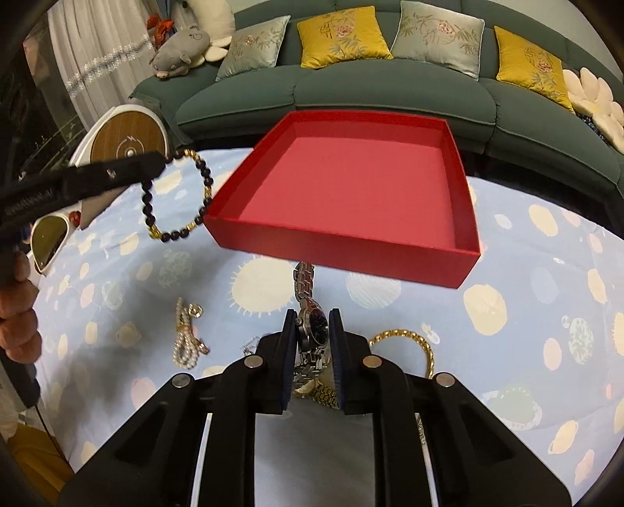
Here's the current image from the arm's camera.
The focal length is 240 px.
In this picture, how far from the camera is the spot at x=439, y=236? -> Approx. 8.2 inches
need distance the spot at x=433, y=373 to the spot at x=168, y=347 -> Approx. 8.9 inches
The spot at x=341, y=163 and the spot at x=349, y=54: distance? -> Approx. 35.5 inches
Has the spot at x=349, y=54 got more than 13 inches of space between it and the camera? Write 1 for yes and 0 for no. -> 1
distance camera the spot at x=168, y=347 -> Approx. 7.3 inches
